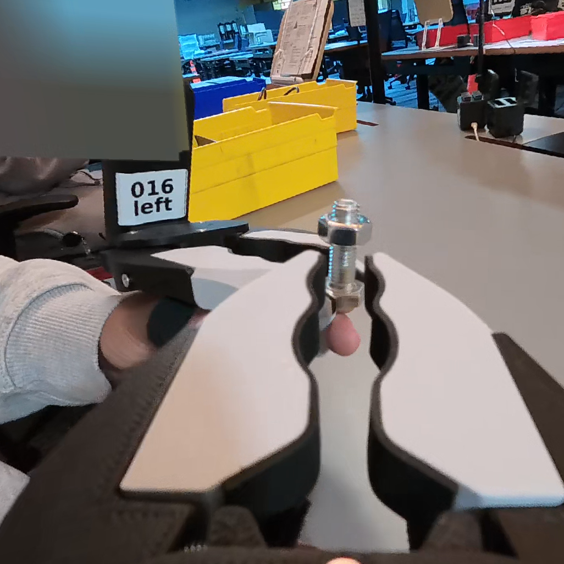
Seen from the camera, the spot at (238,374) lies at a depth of 8.6 centimeters.
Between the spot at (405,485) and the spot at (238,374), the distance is 3.6 centimeters.
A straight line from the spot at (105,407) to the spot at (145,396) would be 0.6 centimeters long.
